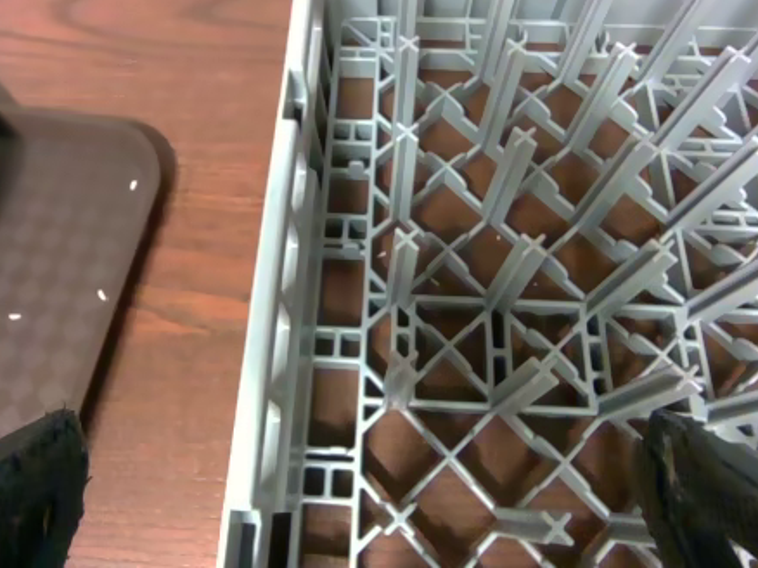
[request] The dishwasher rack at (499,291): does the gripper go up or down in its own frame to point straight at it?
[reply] Down.
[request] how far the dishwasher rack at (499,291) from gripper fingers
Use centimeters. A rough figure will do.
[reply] Approximately 20 centimetres.
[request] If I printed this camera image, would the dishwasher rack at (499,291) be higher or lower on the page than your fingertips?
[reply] Higher.
